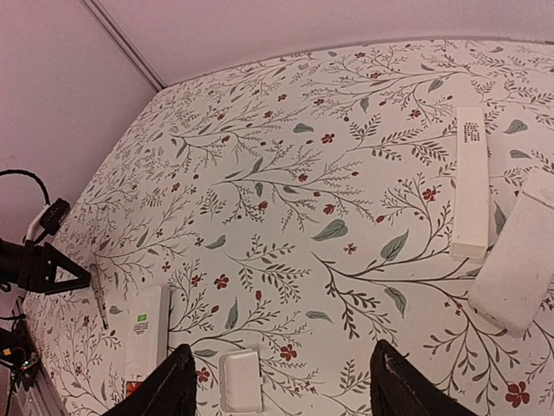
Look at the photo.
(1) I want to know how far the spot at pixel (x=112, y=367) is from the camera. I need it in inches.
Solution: ~11.2 inches
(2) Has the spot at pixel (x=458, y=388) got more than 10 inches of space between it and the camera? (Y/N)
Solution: N
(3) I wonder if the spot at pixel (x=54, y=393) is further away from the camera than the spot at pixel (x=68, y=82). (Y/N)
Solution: N
